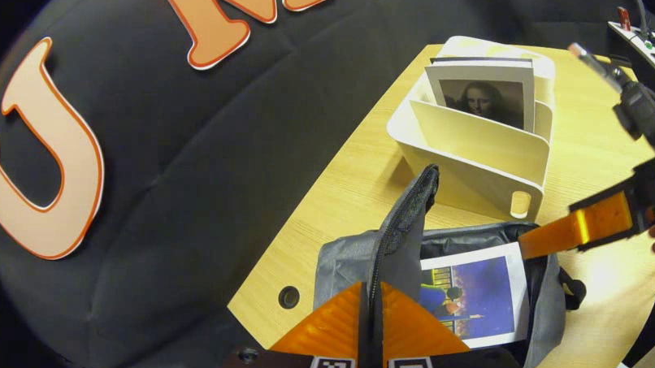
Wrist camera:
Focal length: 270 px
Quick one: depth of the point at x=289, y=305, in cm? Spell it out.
forty-nine centimetres
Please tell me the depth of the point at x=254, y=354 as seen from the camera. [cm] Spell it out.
seven centimetres
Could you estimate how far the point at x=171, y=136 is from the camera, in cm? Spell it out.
thirty-four centimetres
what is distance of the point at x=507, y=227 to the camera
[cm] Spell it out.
thirty-three centimetres
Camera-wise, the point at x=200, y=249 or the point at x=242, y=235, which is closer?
the point at x=200, y=249
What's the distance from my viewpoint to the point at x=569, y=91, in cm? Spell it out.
forty-two centimetres
